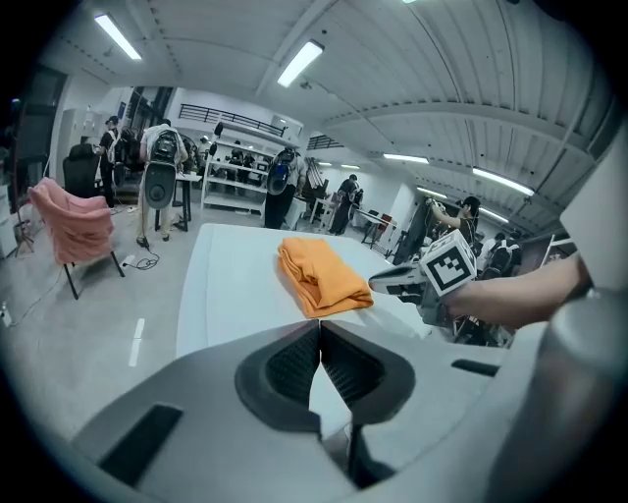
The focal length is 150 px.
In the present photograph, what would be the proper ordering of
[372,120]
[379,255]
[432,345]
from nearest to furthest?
[432,345] < [379,255] < [372,120]

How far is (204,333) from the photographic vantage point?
16.1 cm

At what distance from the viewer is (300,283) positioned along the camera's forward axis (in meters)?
0.291

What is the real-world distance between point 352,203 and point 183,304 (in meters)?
3.692

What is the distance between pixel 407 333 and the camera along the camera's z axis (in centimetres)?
28.3

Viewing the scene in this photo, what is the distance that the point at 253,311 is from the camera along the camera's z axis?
230mm

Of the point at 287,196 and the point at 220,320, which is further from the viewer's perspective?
the point at 287,196

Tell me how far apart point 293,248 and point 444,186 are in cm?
639.6

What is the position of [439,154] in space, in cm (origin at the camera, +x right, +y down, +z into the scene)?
(286.8, -220.4, 252.5)

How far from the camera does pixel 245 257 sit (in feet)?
1.207

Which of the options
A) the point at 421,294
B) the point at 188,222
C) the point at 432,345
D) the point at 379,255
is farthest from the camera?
the point at 188,222

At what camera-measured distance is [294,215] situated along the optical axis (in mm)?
2536

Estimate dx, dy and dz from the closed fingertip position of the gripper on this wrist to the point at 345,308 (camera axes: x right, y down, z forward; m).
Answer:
(0.053, 0.073, 0.185)

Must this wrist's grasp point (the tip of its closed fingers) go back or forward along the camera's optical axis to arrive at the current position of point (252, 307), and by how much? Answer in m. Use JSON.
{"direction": "forward", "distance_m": 0.129}

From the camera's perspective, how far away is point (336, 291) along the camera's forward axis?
28.0cm

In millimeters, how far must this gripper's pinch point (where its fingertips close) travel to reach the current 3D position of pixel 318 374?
133

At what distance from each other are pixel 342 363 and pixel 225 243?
0.435 metres

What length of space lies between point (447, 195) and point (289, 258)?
6.310 m

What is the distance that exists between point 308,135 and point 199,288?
14.780 feet

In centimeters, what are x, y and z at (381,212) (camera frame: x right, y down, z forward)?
(248.5, -138.7, 536.3)

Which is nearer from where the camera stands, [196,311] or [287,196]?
[196,311]

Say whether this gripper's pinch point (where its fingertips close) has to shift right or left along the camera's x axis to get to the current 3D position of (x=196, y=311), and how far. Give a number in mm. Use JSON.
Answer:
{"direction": "left", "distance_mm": 196}

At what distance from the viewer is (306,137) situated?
3.450 metres

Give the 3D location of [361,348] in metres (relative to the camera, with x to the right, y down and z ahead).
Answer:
(0.026, 0.058, 0.074)

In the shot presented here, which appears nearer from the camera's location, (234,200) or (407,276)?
(407,276)

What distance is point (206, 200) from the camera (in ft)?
8.733

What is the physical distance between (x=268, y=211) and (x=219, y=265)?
2.231 m
